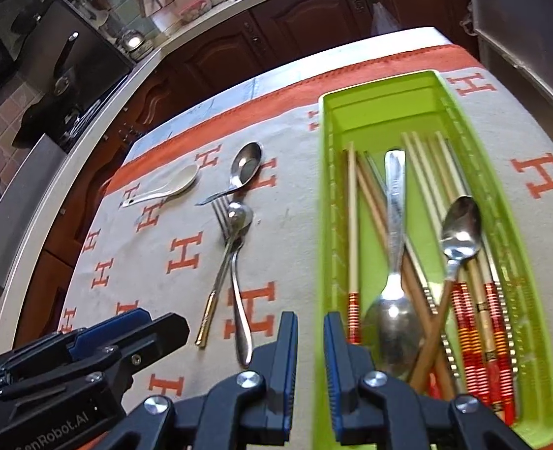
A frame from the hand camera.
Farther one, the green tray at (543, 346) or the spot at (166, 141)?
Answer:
The spot at (166, 141)
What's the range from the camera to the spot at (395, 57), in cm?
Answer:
About 34.9 centimeters
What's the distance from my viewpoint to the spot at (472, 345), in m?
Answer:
About 0.134 meters
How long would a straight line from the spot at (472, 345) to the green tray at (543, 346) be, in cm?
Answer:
About 5.0 centimeters
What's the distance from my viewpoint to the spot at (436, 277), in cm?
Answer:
About 17.2 centimeters
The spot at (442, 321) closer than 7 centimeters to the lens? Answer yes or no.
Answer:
No
